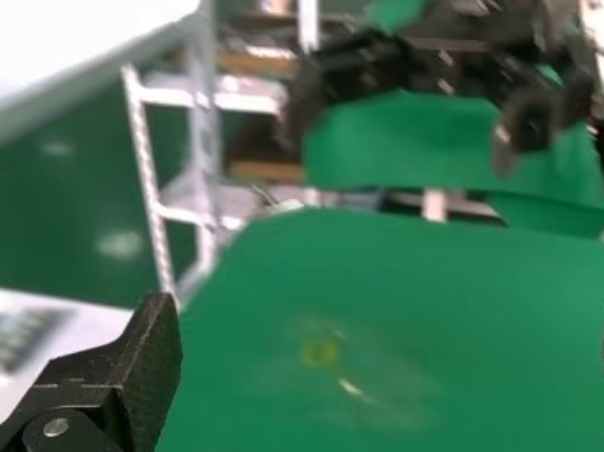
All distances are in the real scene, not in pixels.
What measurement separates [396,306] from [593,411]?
0.737 ft

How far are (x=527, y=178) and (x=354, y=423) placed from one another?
1079 millimetres

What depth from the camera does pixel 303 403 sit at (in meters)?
0.584

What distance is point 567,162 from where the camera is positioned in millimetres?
1456

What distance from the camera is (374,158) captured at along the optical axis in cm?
159.7

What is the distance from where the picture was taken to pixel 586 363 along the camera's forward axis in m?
0.637

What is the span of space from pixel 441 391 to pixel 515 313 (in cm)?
15.7

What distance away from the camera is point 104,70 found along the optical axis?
539 millimetres

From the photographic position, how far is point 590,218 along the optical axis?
1.442m

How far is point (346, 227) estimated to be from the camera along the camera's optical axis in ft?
2.808

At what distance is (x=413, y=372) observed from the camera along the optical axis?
62.2 centimetres

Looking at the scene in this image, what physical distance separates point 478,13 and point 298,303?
0.401 metres

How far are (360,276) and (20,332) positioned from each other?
0.423 metres

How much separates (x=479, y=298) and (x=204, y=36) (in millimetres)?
410

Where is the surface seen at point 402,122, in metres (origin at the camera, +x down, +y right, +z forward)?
(-0.242, 0.239, 1.590)

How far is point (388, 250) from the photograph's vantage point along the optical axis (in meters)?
0.814

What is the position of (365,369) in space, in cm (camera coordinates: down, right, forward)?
(13.6, 6.0, 62.4)

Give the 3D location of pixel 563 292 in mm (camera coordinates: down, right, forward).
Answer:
(76, 297, 742)
